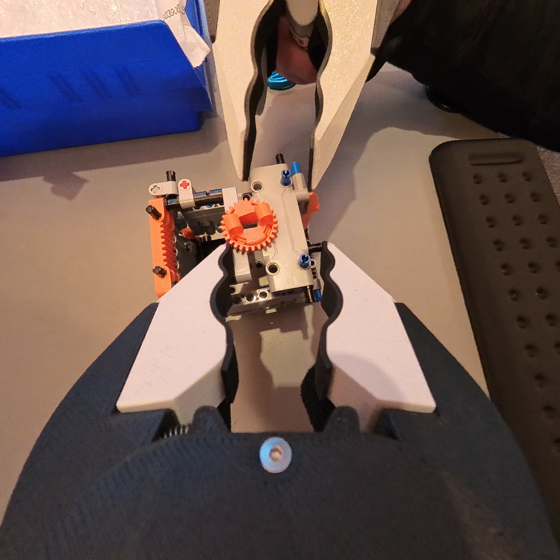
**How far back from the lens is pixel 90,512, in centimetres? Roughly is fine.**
Pixel 90,512 sits about 4 centimetres away.

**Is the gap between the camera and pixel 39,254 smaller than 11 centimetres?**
No.

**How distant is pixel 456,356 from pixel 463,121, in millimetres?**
Approximately 242 millimetres.

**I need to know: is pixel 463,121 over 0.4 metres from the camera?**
No.

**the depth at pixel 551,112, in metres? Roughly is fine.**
I'd estimate 0.24 metres.

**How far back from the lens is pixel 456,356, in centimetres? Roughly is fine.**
Maybe 22 centimetres.

